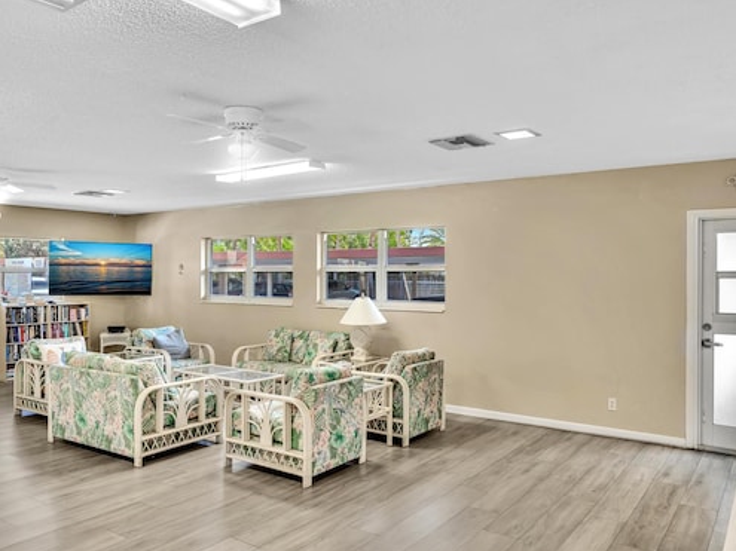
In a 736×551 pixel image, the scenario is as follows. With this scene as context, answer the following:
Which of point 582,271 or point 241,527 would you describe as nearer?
point 241,527

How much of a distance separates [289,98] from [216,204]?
17.6ft

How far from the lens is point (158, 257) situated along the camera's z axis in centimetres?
940

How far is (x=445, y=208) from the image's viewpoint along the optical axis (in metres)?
6.43

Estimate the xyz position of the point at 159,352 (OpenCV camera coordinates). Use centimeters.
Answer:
(-265, 99, 744)

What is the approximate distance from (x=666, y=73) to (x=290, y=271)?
5.74m

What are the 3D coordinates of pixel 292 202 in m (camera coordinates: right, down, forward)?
(-1.01, -0.97, 7.80)

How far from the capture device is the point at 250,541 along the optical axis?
3267 mm

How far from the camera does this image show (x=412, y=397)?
5.21 meters

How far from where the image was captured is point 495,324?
6.04 m

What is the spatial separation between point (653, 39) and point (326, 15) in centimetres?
137

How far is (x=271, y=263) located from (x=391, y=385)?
3.63m

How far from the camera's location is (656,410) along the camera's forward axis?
5114mm

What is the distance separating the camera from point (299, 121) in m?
3.82

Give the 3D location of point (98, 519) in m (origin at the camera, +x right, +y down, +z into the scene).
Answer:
(-1.65, 1.50, 3.57)

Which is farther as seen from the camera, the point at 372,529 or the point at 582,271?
the point at 582,271

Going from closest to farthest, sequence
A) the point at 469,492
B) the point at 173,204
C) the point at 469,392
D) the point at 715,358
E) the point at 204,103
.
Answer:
1. the point at 204,103
2. the point at 469,492
3. the point at 715,358
4. the point at 469,392
5. the point at 173,204

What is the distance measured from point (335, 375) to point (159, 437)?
158 cm

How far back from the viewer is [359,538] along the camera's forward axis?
130 inches

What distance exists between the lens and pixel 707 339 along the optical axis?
195 inches

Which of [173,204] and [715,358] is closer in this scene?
[715,358]

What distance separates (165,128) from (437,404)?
3.43 meters

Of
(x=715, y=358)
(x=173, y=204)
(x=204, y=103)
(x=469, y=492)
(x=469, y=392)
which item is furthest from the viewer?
(x=173, y=204)
